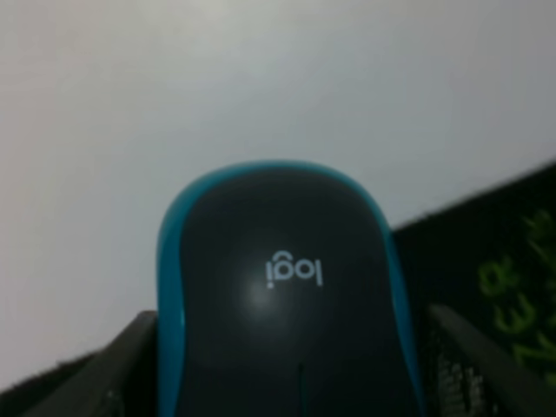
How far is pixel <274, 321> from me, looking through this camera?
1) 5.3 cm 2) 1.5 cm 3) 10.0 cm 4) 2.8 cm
3) 10.0 cm
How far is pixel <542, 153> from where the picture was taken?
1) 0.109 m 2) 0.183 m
2) 0.183 m
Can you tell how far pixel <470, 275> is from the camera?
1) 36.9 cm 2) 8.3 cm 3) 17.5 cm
3) 17.5 cm
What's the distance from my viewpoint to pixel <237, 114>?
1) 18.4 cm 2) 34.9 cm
1) 18.4 cm
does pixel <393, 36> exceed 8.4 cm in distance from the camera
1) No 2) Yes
2) Yes
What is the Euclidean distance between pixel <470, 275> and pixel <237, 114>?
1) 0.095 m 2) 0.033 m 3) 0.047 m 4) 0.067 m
1) 0.095 m
